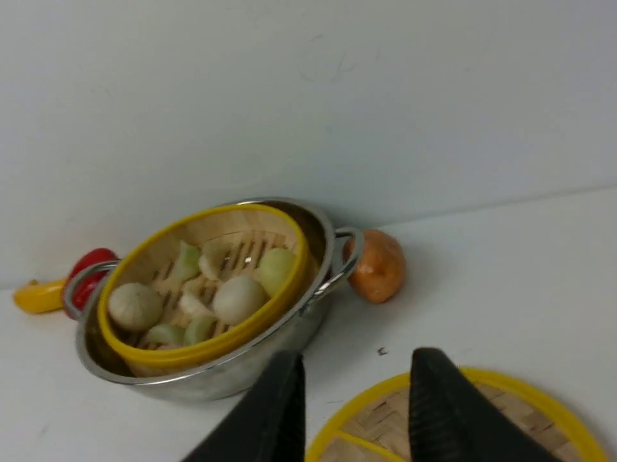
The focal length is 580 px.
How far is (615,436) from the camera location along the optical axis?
0.378 meters

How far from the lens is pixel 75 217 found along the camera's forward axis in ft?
2.510

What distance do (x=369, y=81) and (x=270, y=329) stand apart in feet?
0.872

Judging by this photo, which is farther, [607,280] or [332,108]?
[332,108]

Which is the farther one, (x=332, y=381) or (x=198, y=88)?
(x=198, y=88)

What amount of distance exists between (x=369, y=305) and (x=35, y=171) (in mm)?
446

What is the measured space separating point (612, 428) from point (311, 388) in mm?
241

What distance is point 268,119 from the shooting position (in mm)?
628

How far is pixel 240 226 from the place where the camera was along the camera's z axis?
26.65 inches

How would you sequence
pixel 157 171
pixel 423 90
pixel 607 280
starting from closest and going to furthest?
pixel 607 280
pixel 423 90
pixel 157 171

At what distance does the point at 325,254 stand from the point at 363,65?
189mm

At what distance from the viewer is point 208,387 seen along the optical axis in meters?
0.510

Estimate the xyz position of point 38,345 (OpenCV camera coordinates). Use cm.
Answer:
(-32.6, 14.0, 72.4)

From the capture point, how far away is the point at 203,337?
55.0 centimetres

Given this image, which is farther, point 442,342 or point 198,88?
point 198,88

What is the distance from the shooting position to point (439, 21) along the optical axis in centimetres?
53.2

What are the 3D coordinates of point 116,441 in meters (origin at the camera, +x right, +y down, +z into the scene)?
(-0.175, 0.192, 0.540)

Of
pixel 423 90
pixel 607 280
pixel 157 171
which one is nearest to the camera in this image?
pixel 607 280

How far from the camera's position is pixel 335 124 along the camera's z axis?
0.616 meters

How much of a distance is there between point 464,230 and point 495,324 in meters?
0.151

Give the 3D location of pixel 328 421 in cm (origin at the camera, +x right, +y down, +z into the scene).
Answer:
(1.6, 15.5, 46.9)

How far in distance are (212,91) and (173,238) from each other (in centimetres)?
17.6

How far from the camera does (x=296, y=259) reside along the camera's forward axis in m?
0.553
